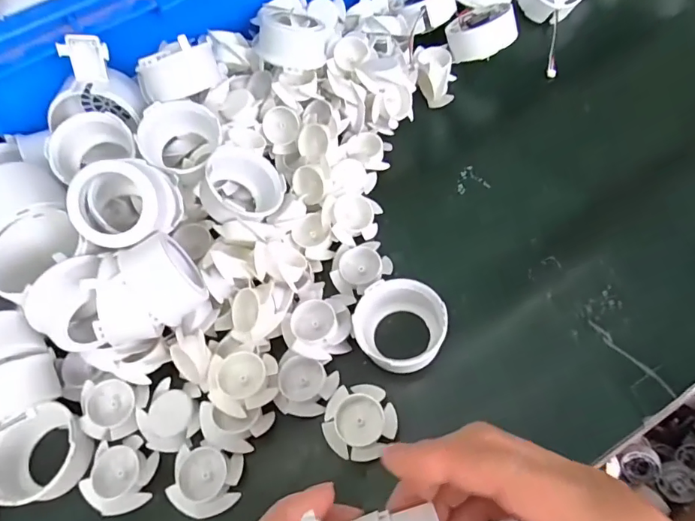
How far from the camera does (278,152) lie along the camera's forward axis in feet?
1.18

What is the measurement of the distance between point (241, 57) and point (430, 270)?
0.21 metres

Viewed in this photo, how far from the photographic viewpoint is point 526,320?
0.29 m

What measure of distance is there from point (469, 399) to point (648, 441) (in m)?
0.68

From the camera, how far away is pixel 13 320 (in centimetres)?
26.8

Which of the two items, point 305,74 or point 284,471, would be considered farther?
point 305,74

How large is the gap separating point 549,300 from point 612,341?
42 mm

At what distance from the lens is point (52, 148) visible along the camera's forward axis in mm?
314

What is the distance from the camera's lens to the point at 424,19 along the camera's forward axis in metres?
0.40

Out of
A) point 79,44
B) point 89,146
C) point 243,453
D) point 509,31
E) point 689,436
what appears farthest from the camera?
point 689,436

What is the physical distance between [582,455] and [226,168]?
291 mm

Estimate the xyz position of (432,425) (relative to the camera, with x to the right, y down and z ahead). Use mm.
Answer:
(50, 96, 273)

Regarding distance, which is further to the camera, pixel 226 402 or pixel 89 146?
pixel 89 146

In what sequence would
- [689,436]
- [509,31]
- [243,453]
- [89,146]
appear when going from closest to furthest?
[243,453] → [89,146] → [509,31] → [689,436]

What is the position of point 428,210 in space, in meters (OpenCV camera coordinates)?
(0.060, -0.037, 0.344)

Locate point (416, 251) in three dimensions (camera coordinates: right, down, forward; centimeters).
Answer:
(4.9, -0.6, 32.9)

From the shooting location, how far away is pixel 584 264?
0.31 meters

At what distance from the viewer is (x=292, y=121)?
358 mm

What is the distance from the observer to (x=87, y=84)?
318 millimetres

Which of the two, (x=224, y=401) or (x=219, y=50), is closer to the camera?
(x=224, y=401)

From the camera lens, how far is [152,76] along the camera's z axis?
310mm

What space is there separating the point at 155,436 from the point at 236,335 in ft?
0.24

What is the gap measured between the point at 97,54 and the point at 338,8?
195 millimetres
